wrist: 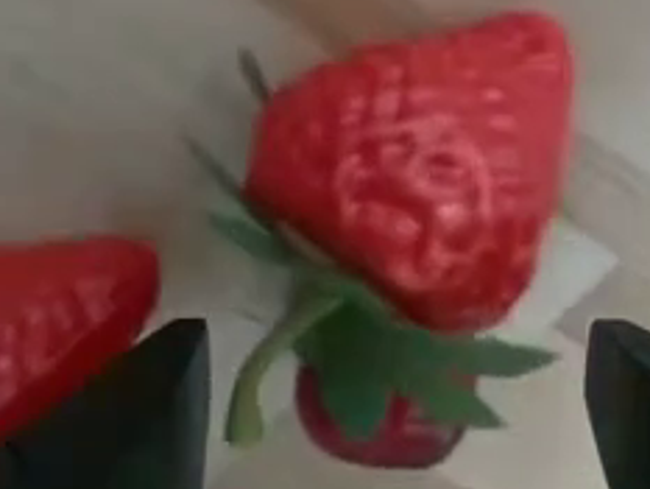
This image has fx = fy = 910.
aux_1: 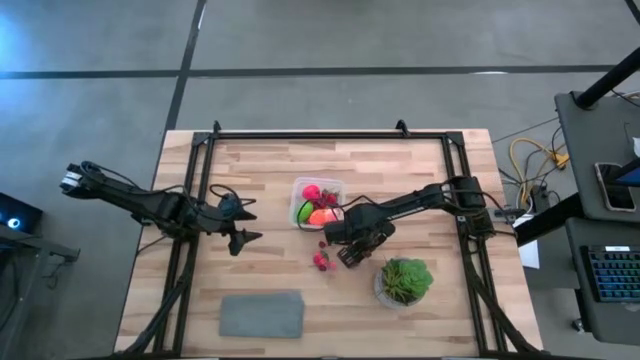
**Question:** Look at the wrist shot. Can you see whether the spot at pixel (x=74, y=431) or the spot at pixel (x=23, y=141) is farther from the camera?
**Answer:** spot at pixel (x=23, y=141)

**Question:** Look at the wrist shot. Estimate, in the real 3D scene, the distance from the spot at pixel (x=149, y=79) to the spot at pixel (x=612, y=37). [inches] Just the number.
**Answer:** 2.1

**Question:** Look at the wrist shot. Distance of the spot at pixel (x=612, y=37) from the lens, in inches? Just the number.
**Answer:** 4.0

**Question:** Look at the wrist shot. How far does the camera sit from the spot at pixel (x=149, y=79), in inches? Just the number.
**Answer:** 4.0

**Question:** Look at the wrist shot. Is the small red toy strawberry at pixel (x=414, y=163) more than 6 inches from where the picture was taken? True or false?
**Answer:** false

